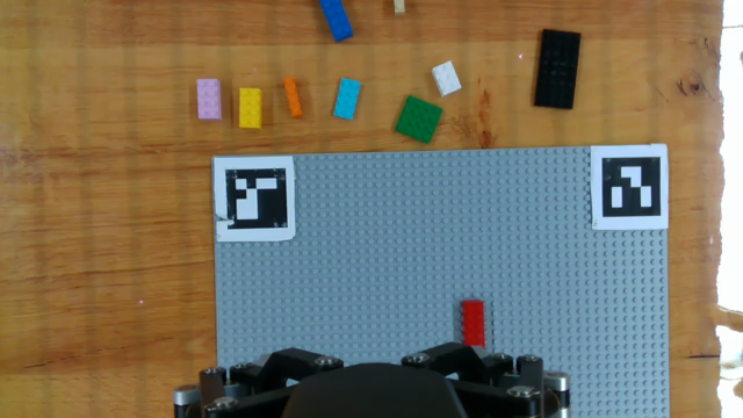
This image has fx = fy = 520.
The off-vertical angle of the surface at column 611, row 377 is 89 deg.
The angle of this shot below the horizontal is 89 deg.
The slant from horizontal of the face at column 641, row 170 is 1 deg.
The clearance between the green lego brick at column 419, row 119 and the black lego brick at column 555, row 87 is 77 millimeters.
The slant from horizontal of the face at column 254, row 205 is 1 deg.
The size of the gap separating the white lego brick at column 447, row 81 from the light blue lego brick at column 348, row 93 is 59 millimeters.
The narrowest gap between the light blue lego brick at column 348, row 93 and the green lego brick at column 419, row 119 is 36 millimeters.
